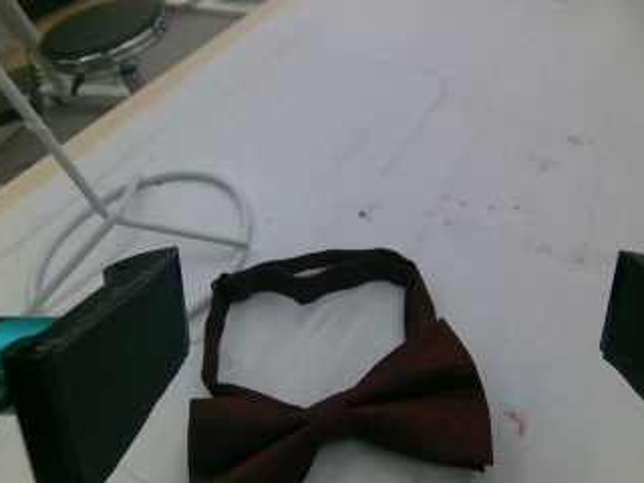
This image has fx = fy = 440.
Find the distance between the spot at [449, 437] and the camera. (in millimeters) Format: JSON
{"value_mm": 157}
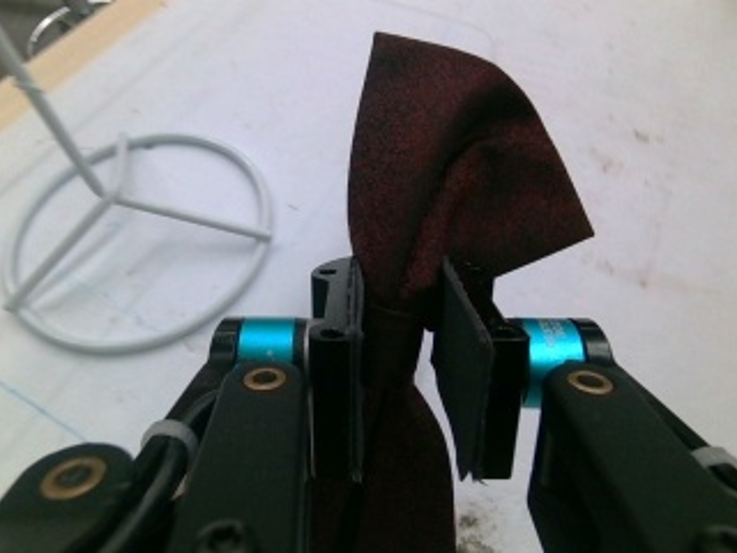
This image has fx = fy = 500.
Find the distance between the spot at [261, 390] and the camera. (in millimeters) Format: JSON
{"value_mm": 64}
